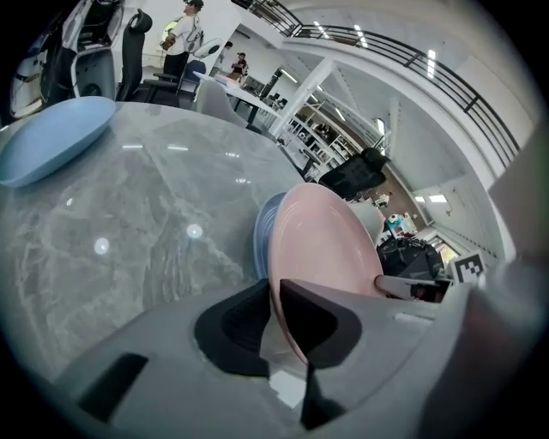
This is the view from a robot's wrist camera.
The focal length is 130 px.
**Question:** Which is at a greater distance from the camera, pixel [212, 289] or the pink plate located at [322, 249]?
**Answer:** It would be the pink plate located at [322, 249].

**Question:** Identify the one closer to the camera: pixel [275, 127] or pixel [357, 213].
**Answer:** Pixel [357, 213] is closest.

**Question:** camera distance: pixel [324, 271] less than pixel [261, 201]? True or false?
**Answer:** True

